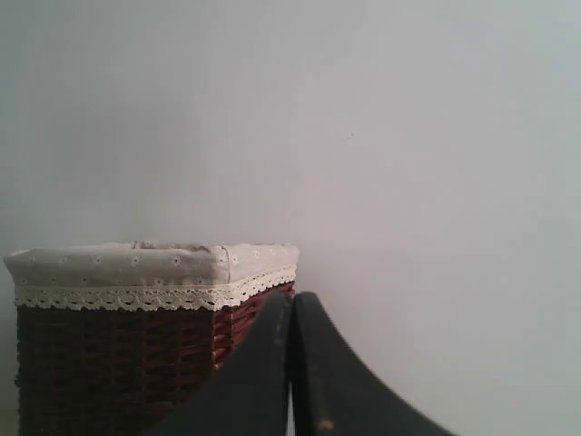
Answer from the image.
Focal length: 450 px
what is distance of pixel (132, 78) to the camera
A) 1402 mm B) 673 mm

B

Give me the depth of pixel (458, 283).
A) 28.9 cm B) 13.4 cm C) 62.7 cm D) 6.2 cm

C

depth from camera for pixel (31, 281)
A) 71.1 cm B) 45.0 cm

B

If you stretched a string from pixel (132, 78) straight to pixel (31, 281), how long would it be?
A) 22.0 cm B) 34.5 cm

B

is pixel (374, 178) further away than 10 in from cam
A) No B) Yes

B

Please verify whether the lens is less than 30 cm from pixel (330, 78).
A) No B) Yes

A

